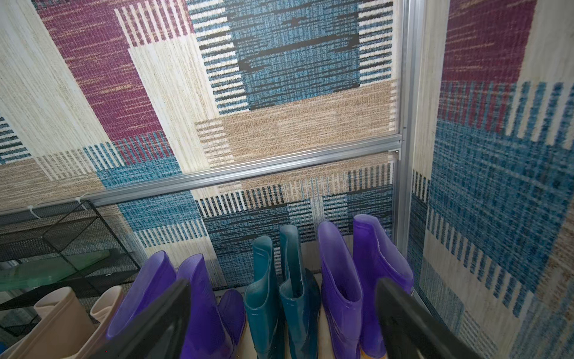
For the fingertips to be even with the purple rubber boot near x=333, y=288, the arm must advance 146 mm.
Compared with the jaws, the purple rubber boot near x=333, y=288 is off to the right.
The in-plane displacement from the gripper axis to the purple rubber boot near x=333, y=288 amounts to 76 mm to the right and 194 mm down.
